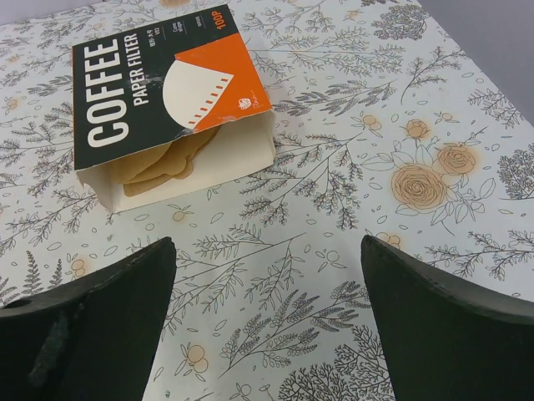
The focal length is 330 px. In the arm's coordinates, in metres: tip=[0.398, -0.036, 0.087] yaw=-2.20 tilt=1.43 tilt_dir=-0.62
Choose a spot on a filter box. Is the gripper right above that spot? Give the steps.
Filter box: at (167, 100)
Spot straight below the gripper: (278, 294)
Error right in the image ≈ -0.070 m
Error up in the image ≈ 0.118 m
Image right, in the arm's axes = (cos(yaw), sin(yaw)) = (cos(-2.20), sin(-2.20)) = (-0.589, -0.808)
Image up, in the arm's axes = (-sin(yaw), cos(yaw)) = (0.808, -0.589)
Move = error right · image right + error up · image up = -0.070 · (-0.589, -0.808) + 0.118 · (0.808, -0.589) = (0.137, -0.013) m
New position = tip + move = (0.398, -0.036) + (0.137, -0.013) = (0.535, -0.049) m
Distance to move = √(0.137² + (-0.013)²) = 0.138 m
Lined up (within 0.02 m)? 0.138 ≥ 0.02, so no
